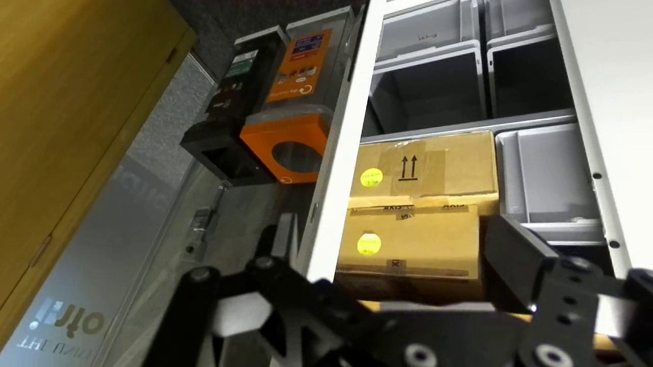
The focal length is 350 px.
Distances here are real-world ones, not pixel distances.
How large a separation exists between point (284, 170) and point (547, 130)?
0.91 metres

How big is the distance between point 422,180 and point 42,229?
4.006 feet

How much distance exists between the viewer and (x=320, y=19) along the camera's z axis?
5.199 feet

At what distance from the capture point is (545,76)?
1.17 meters

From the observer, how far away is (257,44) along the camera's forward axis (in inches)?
66.81

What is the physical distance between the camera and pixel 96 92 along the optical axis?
4.460ft

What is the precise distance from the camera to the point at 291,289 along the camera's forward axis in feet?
0.33

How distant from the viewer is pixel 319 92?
1.23 metres

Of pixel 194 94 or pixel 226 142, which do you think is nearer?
pixel 226 142

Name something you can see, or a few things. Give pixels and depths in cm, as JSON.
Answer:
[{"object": "orange-topped bin", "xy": [285, 137], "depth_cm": 123.6}, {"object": "black bin", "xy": [231, 118], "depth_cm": 135.4}, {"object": "lettering", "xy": [78, 320], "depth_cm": 132.4}, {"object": "yellow sticker", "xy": [371, 177], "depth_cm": 100.9}]

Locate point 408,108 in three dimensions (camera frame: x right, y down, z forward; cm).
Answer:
(44.9, -38.3, 178.9)

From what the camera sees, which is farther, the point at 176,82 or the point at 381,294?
the point at 176,82

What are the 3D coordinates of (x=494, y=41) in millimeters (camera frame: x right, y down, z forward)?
(557, -457, 1126)

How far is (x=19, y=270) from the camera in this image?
1.09 metres

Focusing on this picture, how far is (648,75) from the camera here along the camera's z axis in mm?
769

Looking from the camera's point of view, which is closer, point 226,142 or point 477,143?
point 477,143

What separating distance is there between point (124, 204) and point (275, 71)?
894 millimetres

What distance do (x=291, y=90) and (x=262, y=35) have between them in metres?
0.58
